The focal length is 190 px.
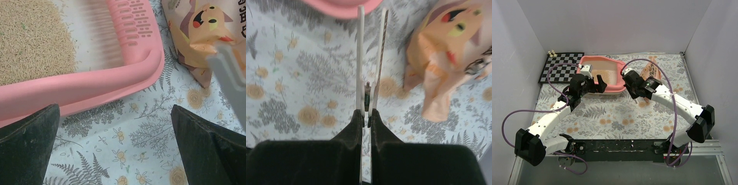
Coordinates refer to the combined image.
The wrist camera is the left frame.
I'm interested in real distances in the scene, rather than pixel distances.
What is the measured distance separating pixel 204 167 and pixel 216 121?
391mm

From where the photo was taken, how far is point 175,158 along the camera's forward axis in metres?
0.386

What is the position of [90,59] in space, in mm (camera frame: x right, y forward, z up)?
(-62, 361, 62)

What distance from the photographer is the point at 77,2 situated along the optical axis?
37.9cm

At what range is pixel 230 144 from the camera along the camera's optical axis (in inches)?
3.02

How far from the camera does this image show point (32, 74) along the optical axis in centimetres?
31.4

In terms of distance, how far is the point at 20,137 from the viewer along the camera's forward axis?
92 mm

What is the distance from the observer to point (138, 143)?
1.191 feet

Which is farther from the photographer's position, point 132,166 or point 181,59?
point 181,59

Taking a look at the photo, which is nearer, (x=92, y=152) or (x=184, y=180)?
(x=92, y=152)

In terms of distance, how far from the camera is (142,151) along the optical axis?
363 millimetres

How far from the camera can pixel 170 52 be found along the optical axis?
1.455 ft

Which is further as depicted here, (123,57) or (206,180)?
(123,57)

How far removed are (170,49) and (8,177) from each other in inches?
16.49

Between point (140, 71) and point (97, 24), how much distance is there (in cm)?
16.5

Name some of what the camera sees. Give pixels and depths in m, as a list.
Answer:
- slotted grille [131,10]: 0.315 m
- printed bag [209,20]: 0.353 m
- clean litter [13,35]: 0.309 m

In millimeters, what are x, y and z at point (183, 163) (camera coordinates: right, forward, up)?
(40, 128, -46)

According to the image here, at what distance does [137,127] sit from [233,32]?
0.810 feet
